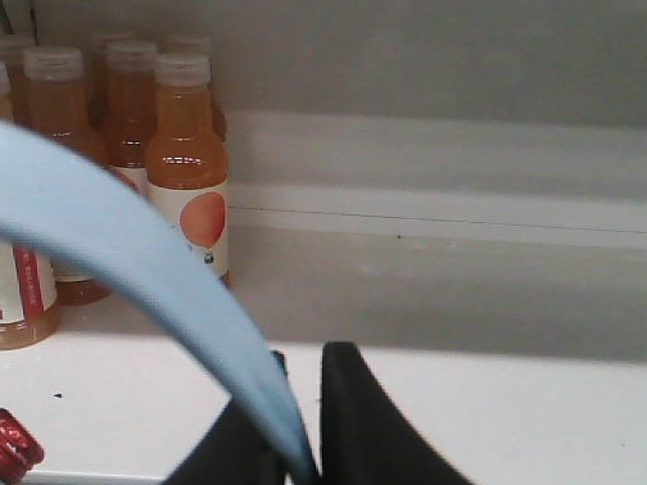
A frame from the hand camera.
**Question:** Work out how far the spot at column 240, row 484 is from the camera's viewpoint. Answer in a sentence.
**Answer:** In this image, the depth of the spot at column 240, row 484 is roughly 0.072 m.

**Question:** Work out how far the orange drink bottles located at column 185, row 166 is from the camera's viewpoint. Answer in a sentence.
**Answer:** In this image, the depth of the orange drink bottles located at column 185, row 166 is roughly 0.453 m.

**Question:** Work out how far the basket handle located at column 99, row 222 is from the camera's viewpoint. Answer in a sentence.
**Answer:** In this image, the depth of the basket handle located at column 99, row 222 is roughly 0.076 m.

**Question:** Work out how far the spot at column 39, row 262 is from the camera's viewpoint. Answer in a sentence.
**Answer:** In this image, the depth of the spot at column 39, row 262 is roughly 0.433 m.

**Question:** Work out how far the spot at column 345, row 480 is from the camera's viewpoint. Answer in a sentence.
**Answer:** In this image, the depth of the spot at column 345, row 480 is roughly 0.080 m.

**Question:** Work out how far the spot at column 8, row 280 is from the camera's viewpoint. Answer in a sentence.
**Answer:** In this image, the depth of the spot at column 8, row 280 is roughly 0.425 m.

